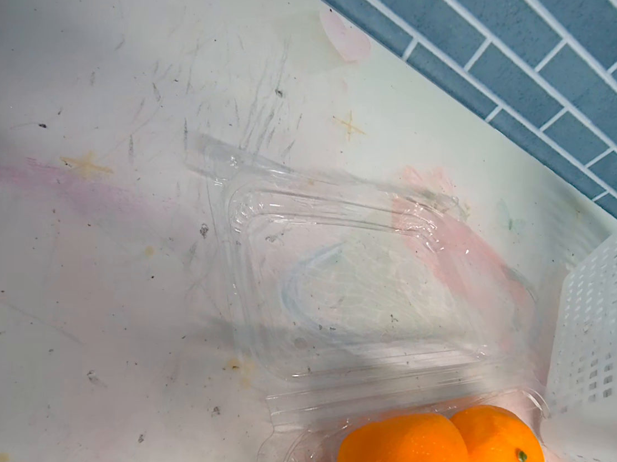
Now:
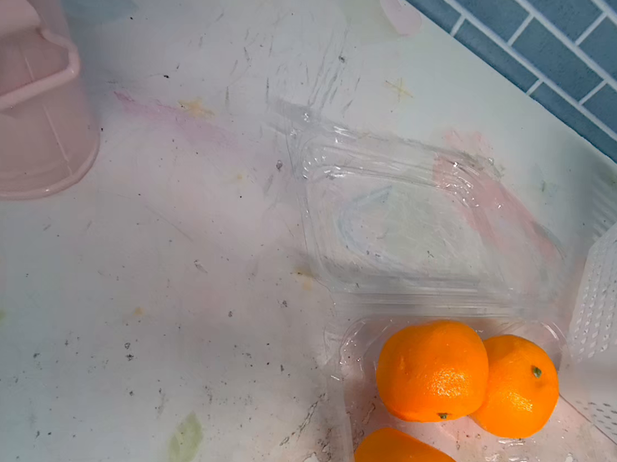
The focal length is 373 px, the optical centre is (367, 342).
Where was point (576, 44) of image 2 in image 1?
[536, 71]
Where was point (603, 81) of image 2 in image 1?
[564, 108]
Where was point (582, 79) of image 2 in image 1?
[542, 106]
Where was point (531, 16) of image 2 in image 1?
[488, 41]
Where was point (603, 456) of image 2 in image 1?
out of view
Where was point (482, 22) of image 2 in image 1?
[436, 46]
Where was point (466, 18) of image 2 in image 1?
[419, 41]
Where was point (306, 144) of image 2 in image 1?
[238, 200]
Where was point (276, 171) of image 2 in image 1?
[200, 238]
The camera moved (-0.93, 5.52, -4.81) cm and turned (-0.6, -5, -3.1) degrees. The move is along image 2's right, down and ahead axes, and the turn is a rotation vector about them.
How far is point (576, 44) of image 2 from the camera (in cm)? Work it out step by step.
Match in image 1: (536, 71)
Lens distortion: small, but non-square pixels can throw off triangulation
Depth ≈ 43.5 cm
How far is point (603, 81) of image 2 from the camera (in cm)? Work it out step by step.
Match in image 1: (564, 108)
Lens distortion: small, but non-square pixels can throw off triangulation
Depth ≈ 46.3 cm
